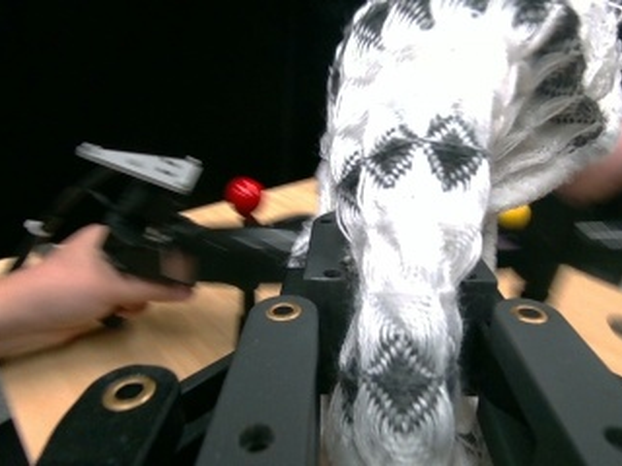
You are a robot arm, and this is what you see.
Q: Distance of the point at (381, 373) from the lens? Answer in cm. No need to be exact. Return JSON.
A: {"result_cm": 7}
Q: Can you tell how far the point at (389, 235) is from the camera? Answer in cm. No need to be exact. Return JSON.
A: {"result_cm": 7}
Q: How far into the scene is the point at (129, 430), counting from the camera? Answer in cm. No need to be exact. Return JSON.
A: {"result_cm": 5}
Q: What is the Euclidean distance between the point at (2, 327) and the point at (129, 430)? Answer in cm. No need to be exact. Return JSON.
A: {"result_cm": 35}
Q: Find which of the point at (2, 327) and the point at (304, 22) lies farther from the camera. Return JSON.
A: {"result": "point at (304, 22)"}
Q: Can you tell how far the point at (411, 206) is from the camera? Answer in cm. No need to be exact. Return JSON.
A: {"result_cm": 7}
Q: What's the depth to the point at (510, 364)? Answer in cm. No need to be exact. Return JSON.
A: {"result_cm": 6}
